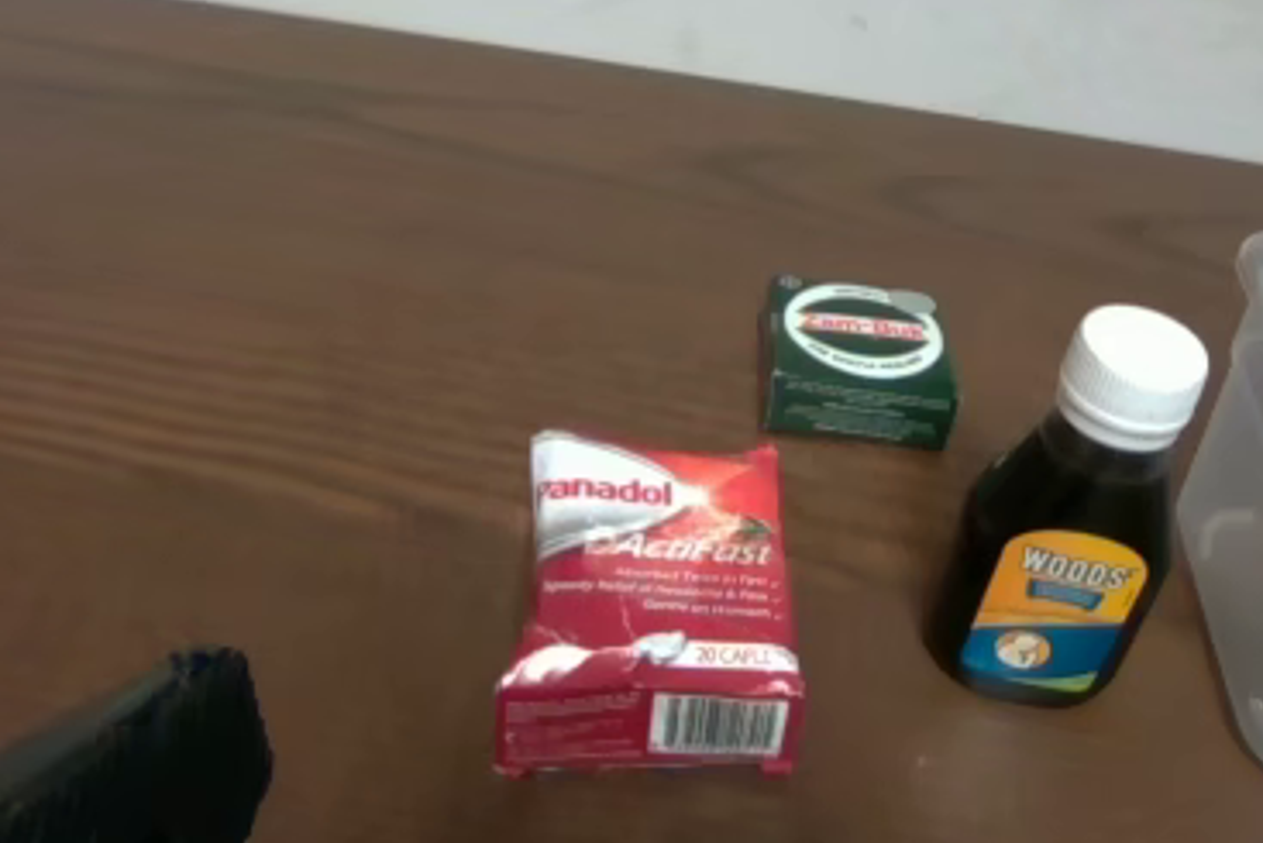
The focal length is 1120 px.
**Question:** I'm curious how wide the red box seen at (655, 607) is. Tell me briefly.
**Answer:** I'd put it at 6.0 centimetres.

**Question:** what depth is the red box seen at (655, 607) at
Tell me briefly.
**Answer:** The camera is 26.0 centimetres from the red box seen at (655, 607).

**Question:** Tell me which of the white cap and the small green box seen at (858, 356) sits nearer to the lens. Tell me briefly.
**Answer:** The white cap is closer to the camera.

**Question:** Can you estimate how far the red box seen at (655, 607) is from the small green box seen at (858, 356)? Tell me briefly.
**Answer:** Just about 13.8 centimetres.

